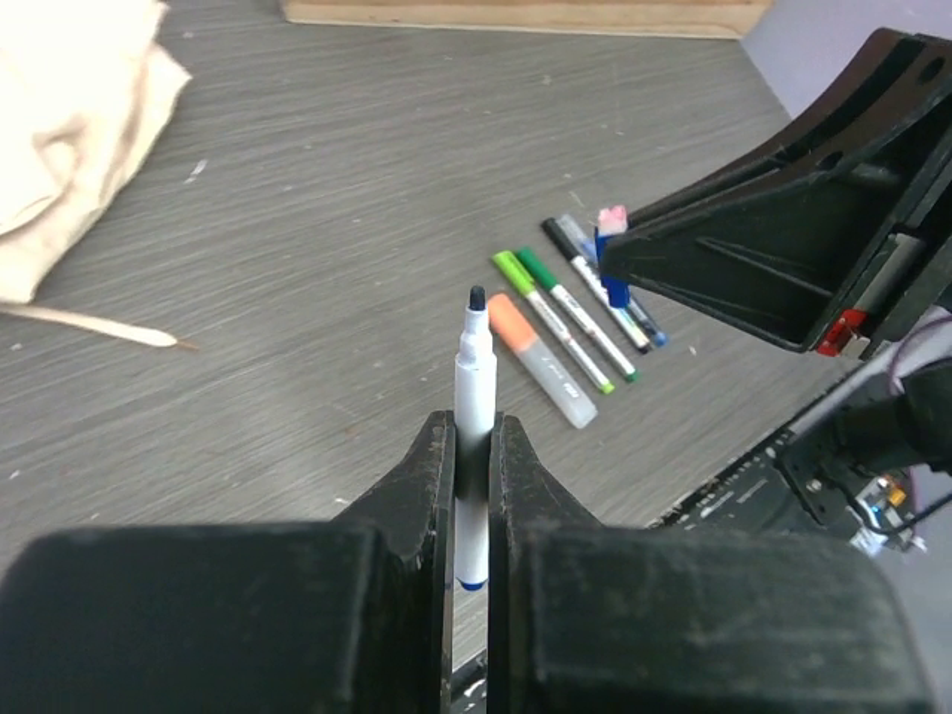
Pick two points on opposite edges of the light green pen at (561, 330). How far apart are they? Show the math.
Physical size ≈ 14.1 cm
Opposite edges: (499, 253), (611, 392)
Apparent size = √((611 − 499)² + (392 − 253)²) = 179 px
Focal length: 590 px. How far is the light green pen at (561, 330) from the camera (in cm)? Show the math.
Depth = focal length × physical size / apparent size = 590 × 14.1 / 179 = 46.5 cm
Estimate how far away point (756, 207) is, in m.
0.20
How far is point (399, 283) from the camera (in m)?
0.43
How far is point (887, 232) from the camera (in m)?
0.18
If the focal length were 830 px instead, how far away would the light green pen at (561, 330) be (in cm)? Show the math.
Depth = focal length × physical size / apparent size = 830 × 14.1 / 179 = 65.4 cm
